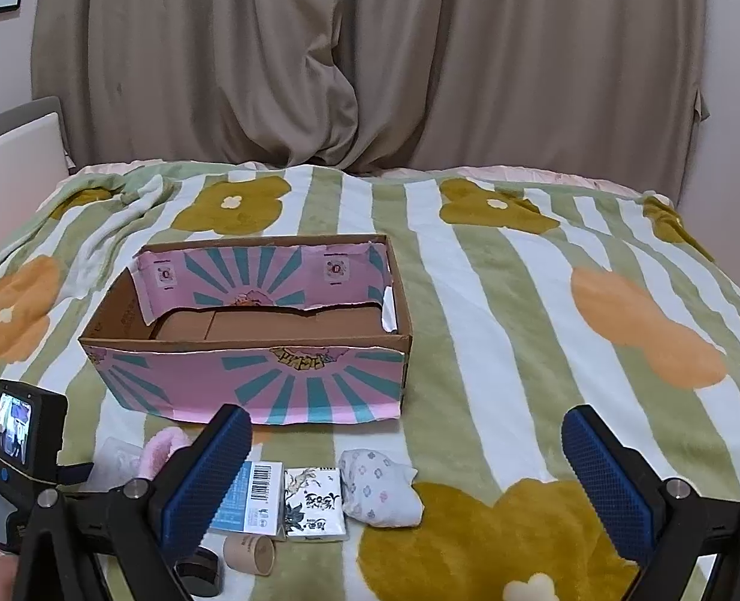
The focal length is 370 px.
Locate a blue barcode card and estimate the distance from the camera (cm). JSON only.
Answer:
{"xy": [249, 495], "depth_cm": 26.0}

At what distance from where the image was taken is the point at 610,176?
0.950m

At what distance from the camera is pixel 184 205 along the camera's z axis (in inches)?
29.47

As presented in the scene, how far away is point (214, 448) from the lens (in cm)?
8.5

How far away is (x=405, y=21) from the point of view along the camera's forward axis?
693mm

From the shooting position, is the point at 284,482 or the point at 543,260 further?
the point at 543,260

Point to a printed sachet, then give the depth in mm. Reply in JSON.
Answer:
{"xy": [315, 504], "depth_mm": 260}

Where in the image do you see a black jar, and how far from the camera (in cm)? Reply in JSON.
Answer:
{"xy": [201, 570], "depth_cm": 19.6}

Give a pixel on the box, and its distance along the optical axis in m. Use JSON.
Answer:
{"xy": [249, 375], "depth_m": 0.294}

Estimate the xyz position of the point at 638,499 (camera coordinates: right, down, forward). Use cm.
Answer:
(5.7, 4.4, 5.5)

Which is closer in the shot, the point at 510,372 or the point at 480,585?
the point at 480,585

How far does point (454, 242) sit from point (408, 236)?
0.080 m

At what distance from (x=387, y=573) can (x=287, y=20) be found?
1.058 metres

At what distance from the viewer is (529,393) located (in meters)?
0.364

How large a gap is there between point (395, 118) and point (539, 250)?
55.4cm

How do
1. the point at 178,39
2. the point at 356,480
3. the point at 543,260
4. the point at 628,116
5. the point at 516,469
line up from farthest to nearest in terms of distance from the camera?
the point at 628,116, the point at 178,39, the point at 543,260, the point at 516,469, the point at 356,480

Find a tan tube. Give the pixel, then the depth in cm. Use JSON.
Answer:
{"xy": [249, 552], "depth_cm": 21.3}

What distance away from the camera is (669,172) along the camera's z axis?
855 millimetres

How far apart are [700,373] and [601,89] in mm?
920

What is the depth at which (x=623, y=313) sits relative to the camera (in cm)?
39.8

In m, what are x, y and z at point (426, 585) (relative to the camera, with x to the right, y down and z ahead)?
(0.035, 0.201, 0.200)

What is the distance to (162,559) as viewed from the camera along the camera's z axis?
0.048m
